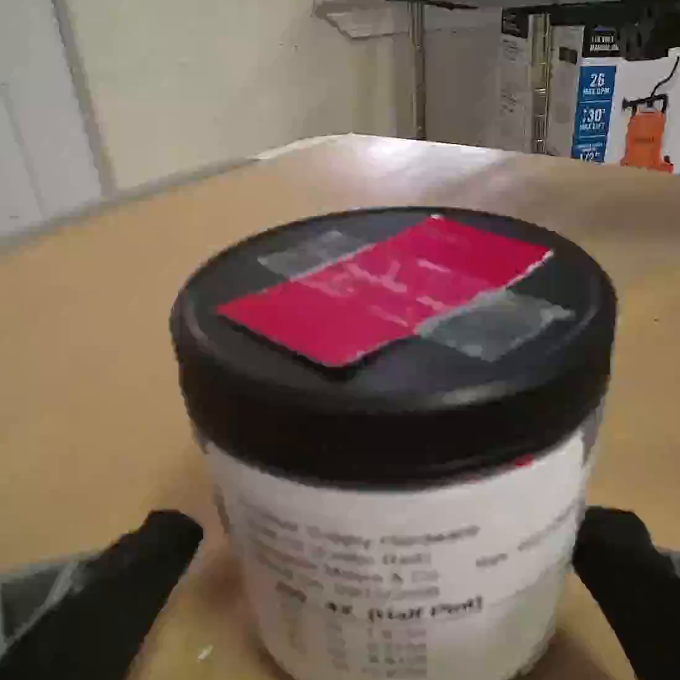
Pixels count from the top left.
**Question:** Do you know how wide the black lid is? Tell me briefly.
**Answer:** Around 5.5 centimetres across.

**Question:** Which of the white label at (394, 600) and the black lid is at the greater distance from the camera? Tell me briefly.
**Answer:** The white label.

